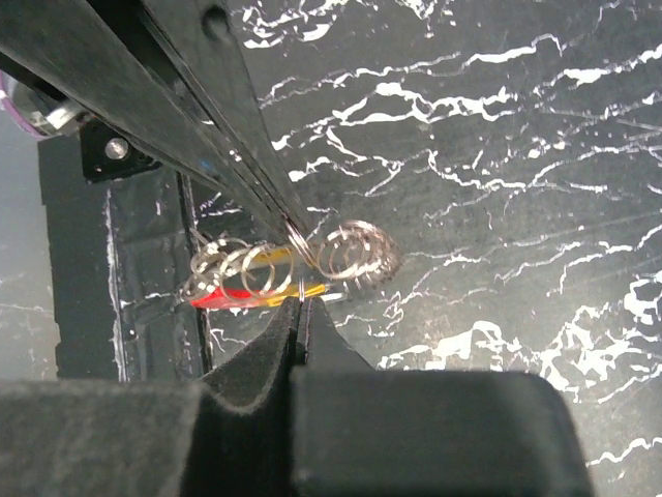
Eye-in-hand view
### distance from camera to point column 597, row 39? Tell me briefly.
Point column 597, row 39 lies at roughly 381 millimetres from the camera.

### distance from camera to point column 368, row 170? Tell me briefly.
Point column 368, row 170 lies at roughly 370 millimetres from the camera.

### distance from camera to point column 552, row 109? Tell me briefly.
Point column 552, row 109 lies at roughly 369 millimetres from the camera.

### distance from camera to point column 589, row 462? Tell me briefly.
Point column 589, row 462 lies at roughly 304 millimetres from the camera.

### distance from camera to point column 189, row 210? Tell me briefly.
Point column 189, row 210 lies at roughly 375 millimetres from the camera.

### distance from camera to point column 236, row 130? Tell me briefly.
Point column 236, row 130 lies at roughly 134 millimetres from the camera.

